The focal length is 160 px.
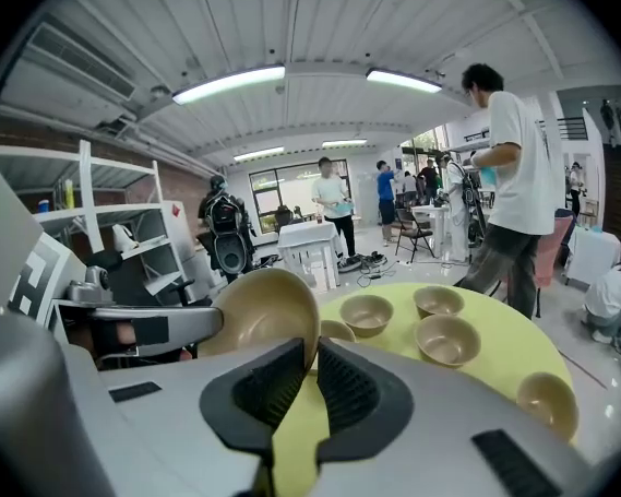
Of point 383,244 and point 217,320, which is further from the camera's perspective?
point 383,244

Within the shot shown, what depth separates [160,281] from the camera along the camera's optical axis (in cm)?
152.6

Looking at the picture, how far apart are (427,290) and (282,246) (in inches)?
59.82

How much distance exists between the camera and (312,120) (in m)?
3.24

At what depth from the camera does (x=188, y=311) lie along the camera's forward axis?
10.3 cm

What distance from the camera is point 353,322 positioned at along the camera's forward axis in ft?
1.15

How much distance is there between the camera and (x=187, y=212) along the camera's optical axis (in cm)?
318.1

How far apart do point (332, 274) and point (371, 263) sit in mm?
586

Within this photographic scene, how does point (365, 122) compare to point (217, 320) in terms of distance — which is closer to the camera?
point (217, 320)

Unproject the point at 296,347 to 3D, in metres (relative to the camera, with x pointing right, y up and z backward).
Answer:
(-0.009, -0.061, -0.092)

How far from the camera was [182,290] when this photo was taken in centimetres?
116.9

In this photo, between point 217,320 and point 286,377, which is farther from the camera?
point 217,320

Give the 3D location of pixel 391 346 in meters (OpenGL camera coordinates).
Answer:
(0.159, -0.191, -0.274)

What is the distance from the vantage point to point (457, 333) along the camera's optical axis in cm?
22.2

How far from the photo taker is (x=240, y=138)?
3.27m

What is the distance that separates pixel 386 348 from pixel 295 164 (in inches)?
225.86

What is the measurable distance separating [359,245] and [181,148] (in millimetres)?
4518

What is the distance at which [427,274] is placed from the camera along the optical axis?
71.18 inches

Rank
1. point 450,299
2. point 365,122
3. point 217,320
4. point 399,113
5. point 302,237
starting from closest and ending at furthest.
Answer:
point 217,320 → point 450,299 → point 302,237 → point 399,113 → point 365,122

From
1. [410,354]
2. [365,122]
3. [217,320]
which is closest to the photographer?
[217,320]

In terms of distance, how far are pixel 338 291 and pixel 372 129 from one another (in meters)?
4.27

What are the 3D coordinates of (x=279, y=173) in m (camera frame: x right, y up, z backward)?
(-0.999, 2.480, -5.162)

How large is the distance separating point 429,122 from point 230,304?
18.703 ft
